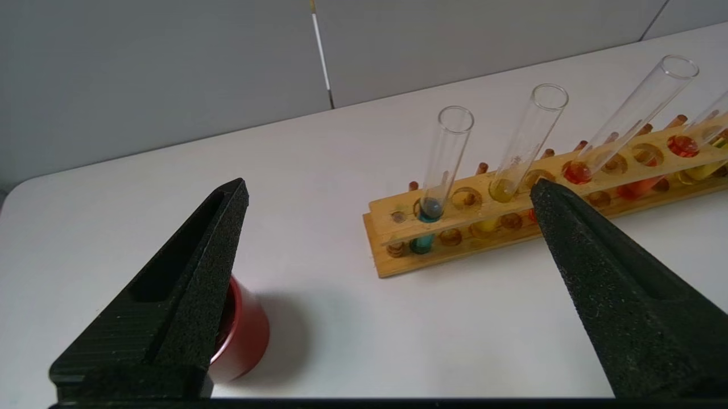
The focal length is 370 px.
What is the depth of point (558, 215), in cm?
10.7
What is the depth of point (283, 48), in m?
0.366
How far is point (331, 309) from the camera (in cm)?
33.3
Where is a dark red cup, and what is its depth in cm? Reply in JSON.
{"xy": [243, 331], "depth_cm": 25.7}
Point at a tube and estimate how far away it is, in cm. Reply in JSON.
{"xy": [673, 72], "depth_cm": 19.2}
